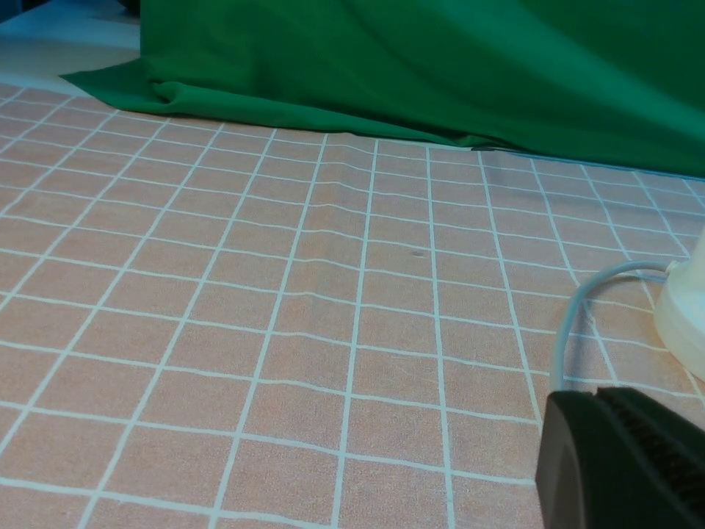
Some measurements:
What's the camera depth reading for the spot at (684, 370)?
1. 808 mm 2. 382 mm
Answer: 2.
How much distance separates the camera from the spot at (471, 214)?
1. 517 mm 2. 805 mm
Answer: 1.
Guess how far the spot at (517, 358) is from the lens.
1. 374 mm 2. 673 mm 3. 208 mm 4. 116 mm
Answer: 1.
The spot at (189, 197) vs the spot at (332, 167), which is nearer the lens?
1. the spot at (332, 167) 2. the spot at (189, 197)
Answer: 2.
